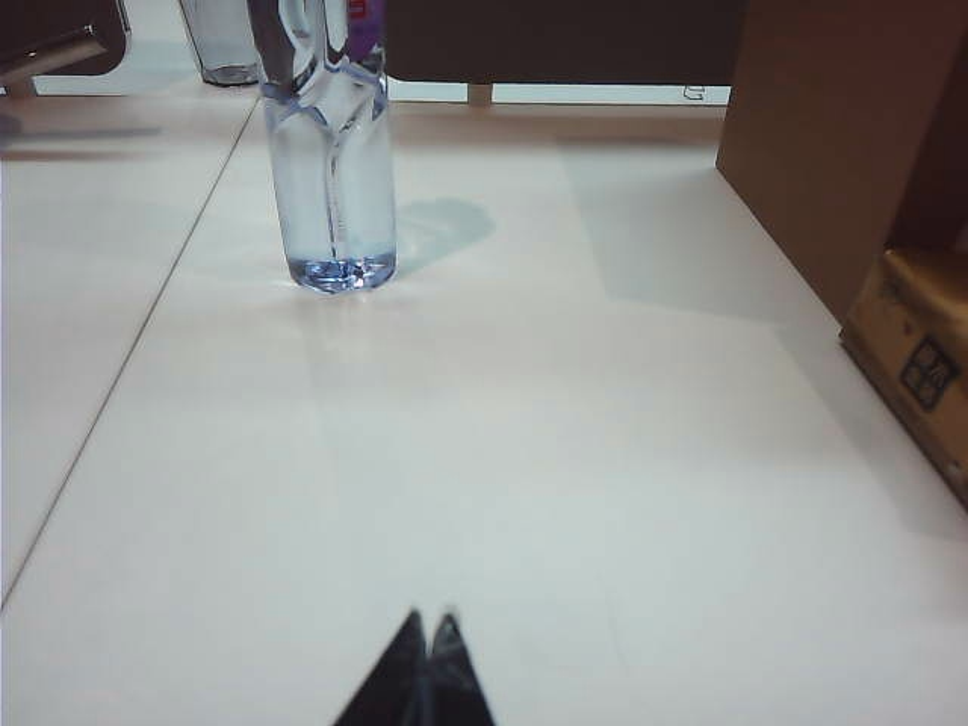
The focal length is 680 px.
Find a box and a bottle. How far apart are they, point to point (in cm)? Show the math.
Box: pixel (905, 325), depth: about 31.3 cm
Bottle: pixel (321, 46), depth: about 30.9 cm
Difference in the image plane: about 29.2 cm
Depth difference = 31.3 - 30.9 = 0.4 cm
Straight-line distance = sqrt(difference in the image plane^2 + depth difference^2) = sqrt(29.2^2 + 0.4^2) = 29.2 cm
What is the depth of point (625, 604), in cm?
23.7
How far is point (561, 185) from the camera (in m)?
0.514
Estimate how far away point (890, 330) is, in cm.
32.3
